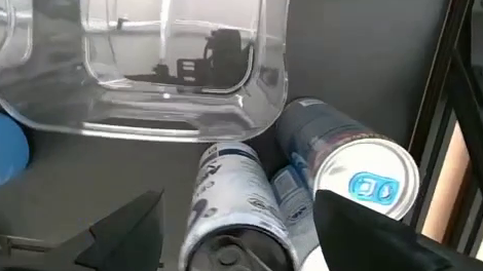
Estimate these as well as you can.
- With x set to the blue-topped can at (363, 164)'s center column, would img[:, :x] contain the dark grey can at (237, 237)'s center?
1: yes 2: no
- 1
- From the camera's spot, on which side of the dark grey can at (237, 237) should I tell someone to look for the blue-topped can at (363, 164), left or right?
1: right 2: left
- 1
